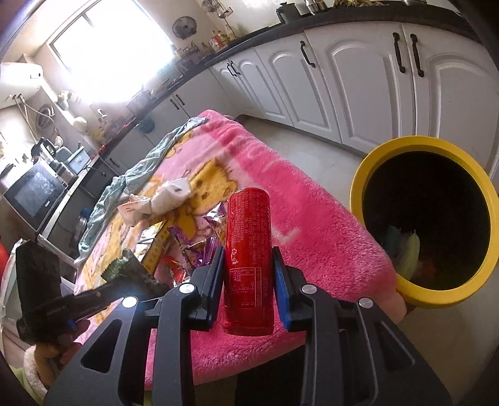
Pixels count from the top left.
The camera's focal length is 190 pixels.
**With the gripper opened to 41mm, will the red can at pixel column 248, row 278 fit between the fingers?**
yes

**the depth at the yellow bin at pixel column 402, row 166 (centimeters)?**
25.0

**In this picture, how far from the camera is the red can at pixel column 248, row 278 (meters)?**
0.098

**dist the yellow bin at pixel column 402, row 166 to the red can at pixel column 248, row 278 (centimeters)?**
32.9

